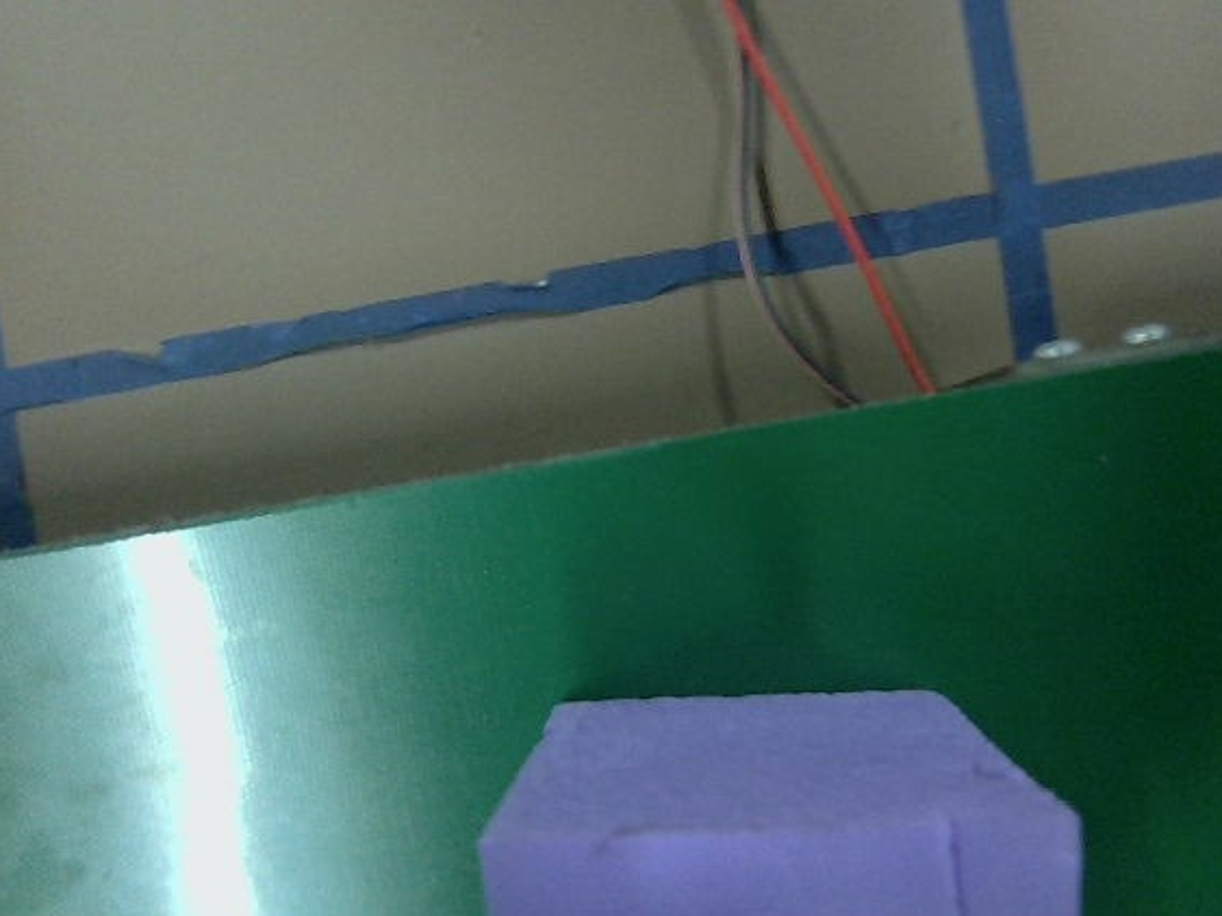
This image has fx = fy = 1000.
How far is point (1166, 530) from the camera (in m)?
0.163
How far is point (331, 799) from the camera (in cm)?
16.6
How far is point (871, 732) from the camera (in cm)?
14.4
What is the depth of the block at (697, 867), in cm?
11.2
